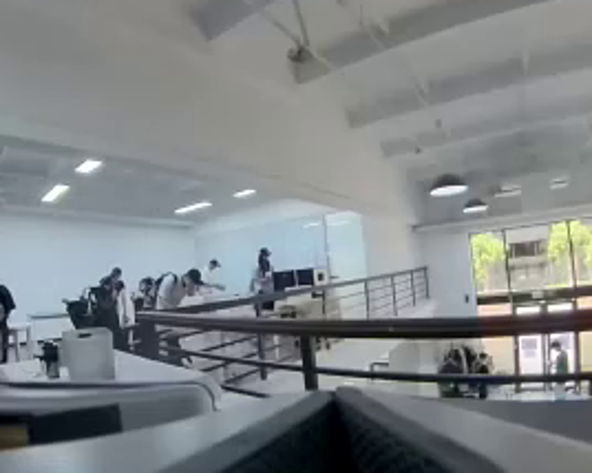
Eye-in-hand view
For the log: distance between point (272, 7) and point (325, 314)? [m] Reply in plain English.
I'd say 3.79 meters.

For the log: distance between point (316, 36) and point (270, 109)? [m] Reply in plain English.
I'd say 1.01 meters.

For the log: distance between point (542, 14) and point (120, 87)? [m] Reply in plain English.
I'd say 4.30 meters.

